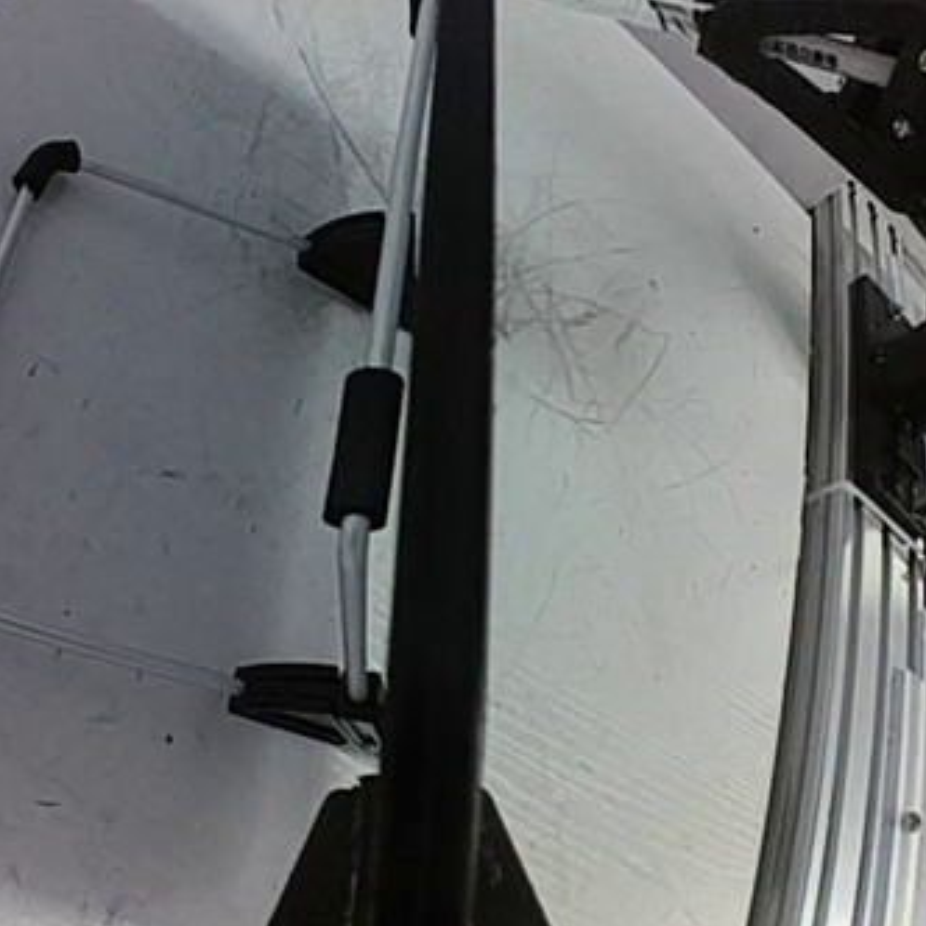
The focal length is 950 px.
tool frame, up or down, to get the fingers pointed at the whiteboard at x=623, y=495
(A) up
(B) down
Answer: B
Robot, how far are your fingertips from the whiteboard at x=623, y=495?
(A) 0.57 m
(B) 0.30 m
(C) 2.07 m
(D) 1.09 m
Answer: B
